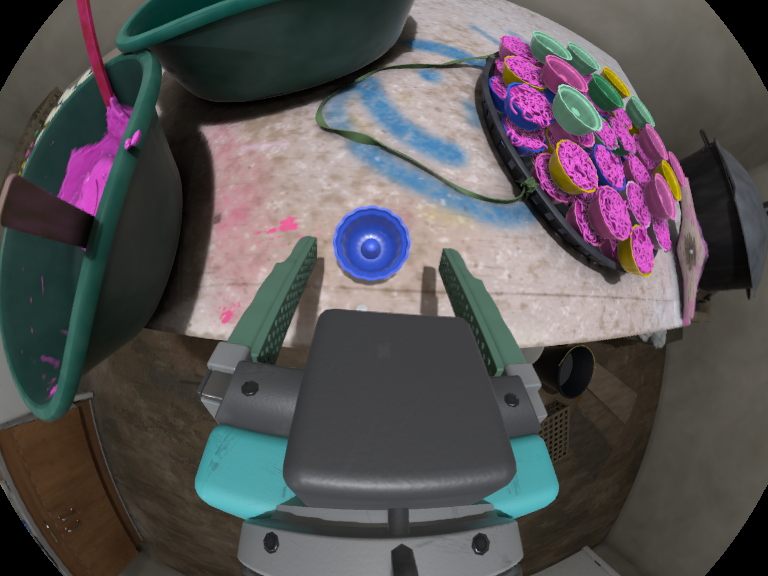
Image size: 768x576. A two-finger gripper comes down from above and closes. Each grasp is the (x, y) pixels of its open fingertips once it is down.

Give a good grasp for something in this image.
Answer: [[323, 242], [418, 254]]

